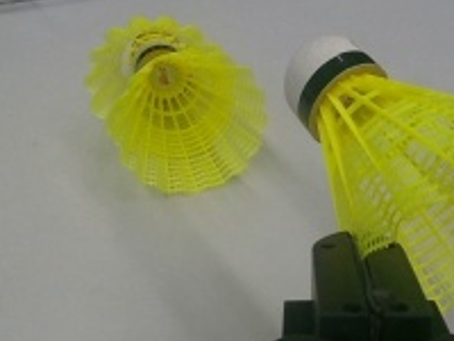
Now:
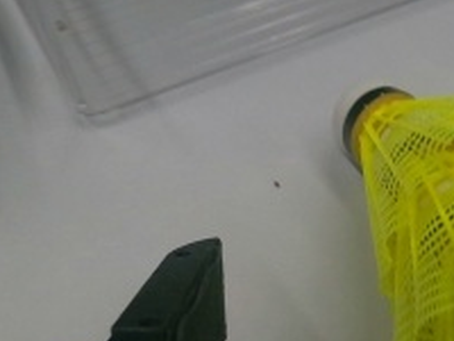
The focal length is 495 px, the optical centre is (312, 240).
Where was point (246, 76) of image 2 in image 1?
out of view
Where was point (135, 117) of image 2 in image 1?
[22, 8]
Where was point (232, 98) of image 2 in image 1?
[88, 6]
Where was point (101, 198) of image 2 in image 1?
out of view
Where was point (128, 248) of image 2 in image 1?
[12, 67]
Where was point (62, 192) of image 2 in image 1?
out of view
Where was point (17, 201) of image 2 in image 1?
out of view
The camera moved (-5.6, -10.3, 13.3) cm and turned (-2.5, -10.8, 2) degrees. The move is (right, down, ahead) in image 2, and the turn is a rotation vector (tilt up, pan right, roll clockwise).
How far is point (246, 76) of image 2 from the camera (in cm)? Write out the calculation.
Match in image 1: out of view, so can't triangulate
Depth: about 20.2 cm
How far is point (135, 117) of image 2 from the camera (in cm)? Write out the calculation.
Match in image 1: (22, 8)
Lens distortion: small
Corrected for the turn = (22, 8) rotated by (2.5, 10.8, -2) degrees = (124, 11)
Disparity in y = 11 - 117 = -106 px
Pixels from centre = 11 - 240 = -229 px
Depth = (focal length * move down - pixels from centre * move ahead) / disparity = (495 * (-10.3) - (-229) * 13.3) / (-106) = (-5098.5 - (-3045.7)) / (-106) = -2052.8 / (-106) = 19.4 cm
